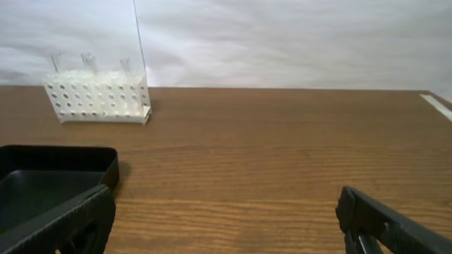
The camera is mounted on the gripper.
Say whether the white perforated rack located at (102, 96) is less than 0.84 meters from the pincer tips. Yep
